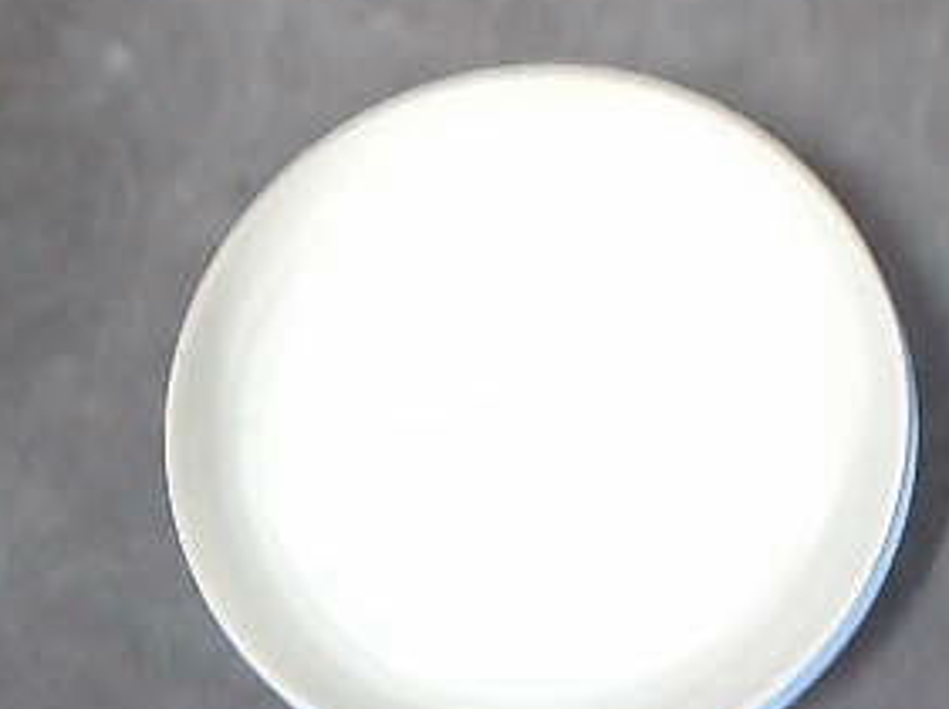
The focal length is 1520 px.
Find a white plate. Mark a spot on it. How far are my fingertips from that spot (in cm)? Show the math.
Where the fingertips would meet: at (431, 579), depth ≈ 12.3 cm
White plate: at (545, 403), depth ≈ 43.9 cm
Forward = object depth − fingertip depth = 43.9 − 12.3 = 31.6 cm
Right of the fingertips ≈ 3.6 cm
Down from the fingertips ≈ 2.5 cm
Total distance = √(forward² + right² + down²) = √(31.6² + 3.6² + 2.5²) = 31.9 cm
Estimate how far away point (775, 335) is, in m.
0.433
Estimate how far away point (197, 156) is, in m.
0.517
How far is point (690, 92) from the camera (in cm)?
47.9
